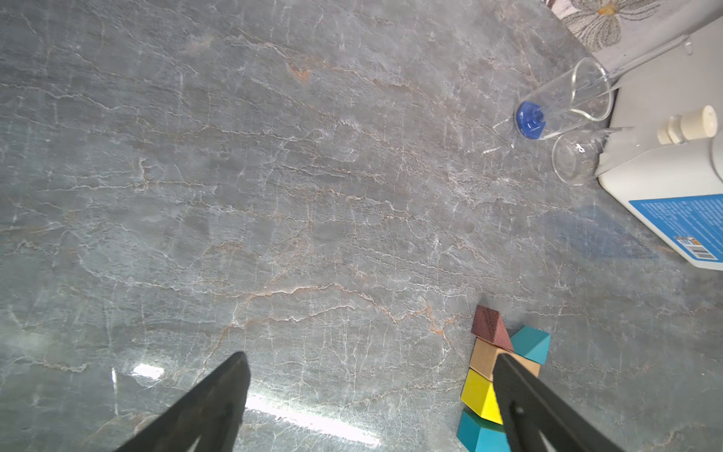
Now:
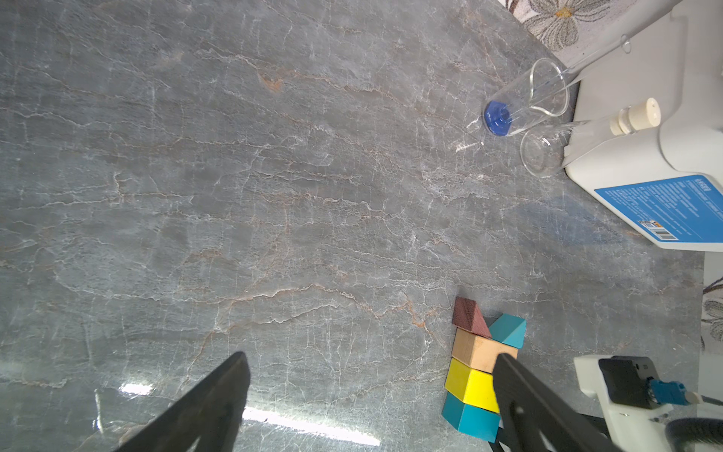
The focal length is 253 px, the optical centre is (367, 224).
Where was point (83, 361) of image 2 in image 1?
[103, 346]
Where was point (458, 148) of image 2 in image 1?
[486, 150]
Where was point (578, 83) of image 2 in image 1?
[621, 86]
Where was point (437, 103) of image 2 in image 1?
[467, 101]
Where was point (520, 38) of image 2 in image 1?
[558, 36]
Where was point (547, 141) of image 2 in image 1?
[581, 147]
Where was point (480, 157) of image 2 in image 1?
[509, 160]
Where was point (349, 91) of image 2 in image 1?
[378, 85]
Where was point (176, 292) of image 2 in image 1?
[195, 284]
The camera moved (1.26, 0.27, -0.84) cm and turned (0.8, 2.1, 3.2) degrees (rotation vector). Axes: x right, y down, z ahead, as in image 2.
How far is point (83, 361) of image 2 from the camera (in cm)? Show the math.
Same point in image 1: (103, 346)
Lens distortion: small, but non-square pixels can throw off triangulation
Depth by eye: about 16.6 cm
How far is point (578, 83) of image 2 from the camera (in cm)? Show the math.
Same point in image 1: (621, 86)
Lens distortion: small, but non-square pixels can throw off triangulation
Depth by eye: about 40.4 cm
